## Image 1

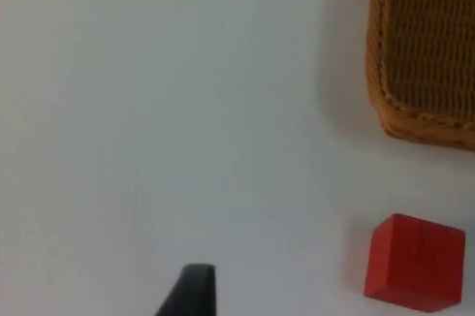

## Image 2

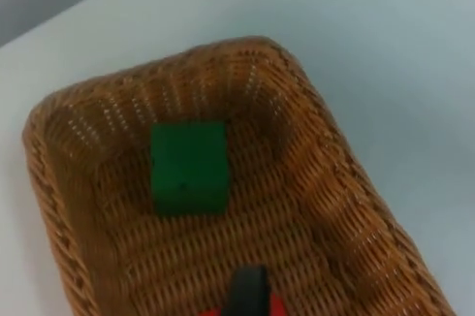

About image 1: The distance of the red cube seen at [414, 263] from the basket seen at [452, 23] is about 232 mm.
